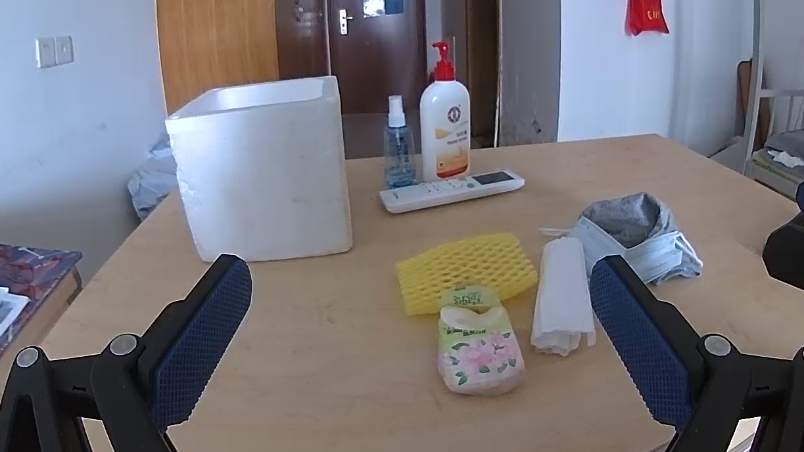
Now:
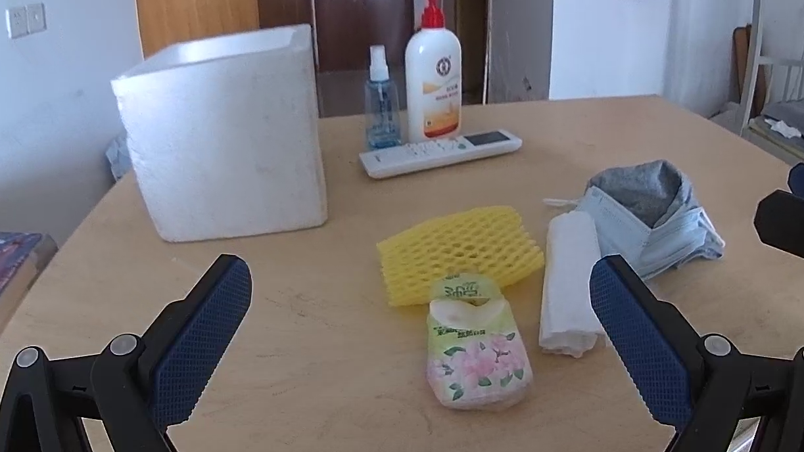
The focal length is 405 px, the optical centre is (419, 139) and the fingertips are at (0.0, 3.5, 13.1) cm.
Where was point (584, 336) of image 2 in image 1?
[570, 335]
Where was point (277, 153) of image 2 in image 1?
[310, 187]
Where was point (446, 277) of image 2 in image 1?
[454, 289]
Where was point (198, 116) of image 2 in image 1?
[243, 154]
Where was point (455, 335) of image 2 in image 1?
[461, 334]
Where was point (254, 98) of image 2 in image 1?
[292, 141]
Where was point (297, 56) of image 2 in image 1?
[329, 106]
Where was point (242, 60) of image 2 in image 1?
[282, 108]
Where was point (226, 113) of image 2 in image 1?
[268, 152]
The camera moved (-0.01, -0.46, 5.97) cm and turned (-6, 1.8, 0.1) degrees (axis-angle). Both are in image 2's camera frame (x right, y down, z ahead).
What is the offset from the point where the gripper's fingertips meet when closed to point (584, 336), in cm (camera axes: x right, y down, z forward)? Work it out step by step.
In image 1: (570, 335)
Lens distortion: large, but it has little effect on this depth
Corrected for the turn = (570, 335) rotated by (6, -1.8, -0.1) degrees = (550, 283)
Shift in y = 283 - 336 = -53 px
Pixels from centre = 283 - 139 = 144 px
Depth = (focal length * move down - pixels from centre * move ahead) / shift = (405 * (-0.46) - 144 * 5.97) / (-53) = (-186.3 - 859.68) / (-53) = -1045.98 / (-53) = 19.7 cm
Right of the camera ~ 9.4 cm
Down from the camera ~ 11.1 cm
Offset = (right, down, depth) - fingertips = (9.4, 11.1, 19.7) - (0.0, 3.5, 13.1) = (9.4, 7.6, 6.6) cm
Would closing now pinch that exact spot? no
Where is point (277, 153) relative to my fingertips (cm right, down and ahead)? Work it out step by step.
In image 1: (310, 187)
Lens distortion: too large to triangulate
Depth by eye ~ 31.4 cm
Right of the camera ~ -11.5 cm
Down from the camera ~ 1.1 cm
Offset = (right, down, depth) - fingertips = (-11.5, 1.1, 31.4) - (0.0, 3.5, 13.1) = (-11.5, -2.4, 18.3) cm
Would closing now pinch that exact spot? no
